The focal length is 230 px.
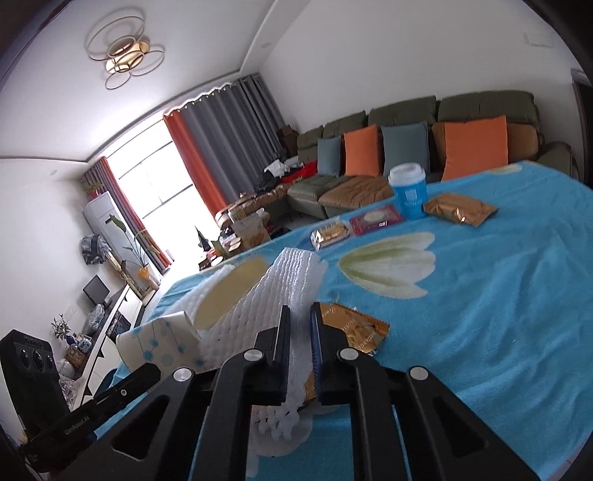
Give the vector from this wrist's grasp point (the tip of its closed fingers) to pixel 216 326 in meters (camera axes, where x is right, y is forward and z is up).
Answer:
(-0.066, 0.036, -0.019)

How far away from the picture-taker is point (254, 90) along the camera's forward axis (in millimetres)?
3248

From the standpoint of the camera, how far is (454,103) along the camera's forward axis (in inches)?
37.24

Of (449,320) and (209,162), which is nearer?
(449,320)

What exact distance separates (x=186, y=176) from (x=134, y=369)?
162.48 inches

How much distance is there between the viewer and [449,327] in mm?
156

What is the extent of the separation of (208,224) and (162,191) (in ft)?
3.562

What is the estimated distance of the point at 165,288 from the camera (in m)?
2.851

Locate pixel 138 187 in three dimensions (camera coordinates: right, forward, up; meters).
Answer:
(-2.827, 3.161, 1.213)

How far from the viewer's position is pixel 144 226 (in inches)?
125.95

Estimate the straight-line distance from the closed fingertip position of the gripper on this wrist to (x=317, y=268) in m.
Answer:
0.035

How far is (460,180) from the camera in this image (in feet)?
1.126

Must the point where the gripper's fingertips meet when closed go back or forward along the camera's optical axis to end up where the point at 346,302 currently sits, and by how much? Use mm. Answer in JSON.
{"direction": "forward", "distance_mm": 111}

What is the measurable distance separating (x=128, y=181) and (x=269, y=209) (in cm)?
288.6

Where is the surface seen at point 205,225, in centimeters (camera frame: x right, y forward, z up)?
(-169.0, 387.8, 56.0)

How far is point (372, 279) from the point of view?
252 mm

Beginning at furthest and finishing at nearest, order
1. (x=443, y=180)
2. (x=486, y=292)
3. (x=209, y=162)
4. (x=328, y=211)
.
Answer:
(x=209, y=162) → (x=328, y=211) → (x=443, y=180) → (x=486, y=292)

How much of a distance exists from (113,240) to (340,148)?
3371 millimetres

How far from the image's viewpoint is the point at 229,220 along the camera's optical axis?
2.314 m

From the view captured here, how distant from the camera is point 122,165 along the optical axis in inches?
113.29

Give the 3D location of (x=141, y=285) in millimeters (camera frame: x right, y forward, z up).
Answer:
(-2428, 2894, -446)

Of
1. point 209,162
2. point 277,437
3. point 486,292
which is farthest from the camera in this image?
point 209,162

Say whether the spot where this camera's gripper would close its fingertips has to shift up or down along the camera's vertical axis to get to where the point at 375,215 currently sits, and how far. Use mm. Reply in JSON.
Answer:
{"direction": "up", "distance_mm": 106}

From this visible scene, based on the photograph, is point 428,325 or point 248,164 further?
point 248,164

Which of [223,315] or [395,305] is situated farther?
[395,305]

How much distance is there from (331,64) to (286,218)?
1.901 metres

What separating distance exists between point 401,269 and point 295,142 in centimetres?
374.9
